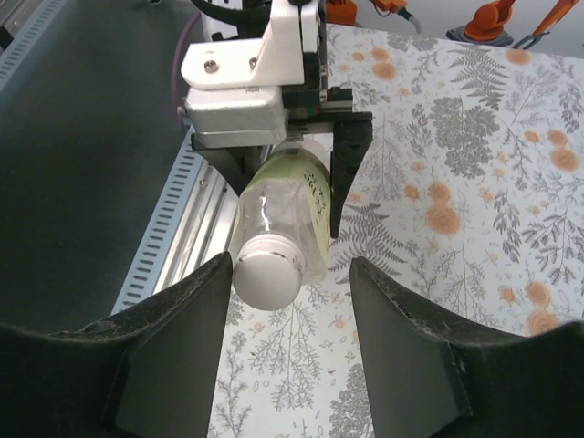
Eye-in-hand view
**Question:** distance from the spot at pixel (5,210) to the cap near (267,269), in m?
**Answer:** 0.523

**Question:** Say whether the bottle near (287,208) sits closer to the lens than the cap near (267,269) does. Return a boolean.
**Answer:** False

**Question:** From this vantage point, how far off is the spot at pixel (295,314), in m?
**Answer:** 0.431

**Question:** Camera distance of the spot at pixel (550,287), in m?
**Answer:** 0.443

**Question:** Along the viewing direction, how far away is the spot at pixel (276,24), in m?
**Answer:** 0.128

**Question:** Length of the straight line joining the bottle near (287,208) and the spot at pixel (168,414), in m?
**Answer:** 0.111

**Question:** Is the distance from the camera to the spot at pixel (168,414) smaller than the distance from the camera to the spot at pixel (5,210)? Return a boolean.
**Answer:** True

**Question:** distance between the spot at pixel (276,24) and the spot at pixel (295,314), in m?
**Answer:** 0.355

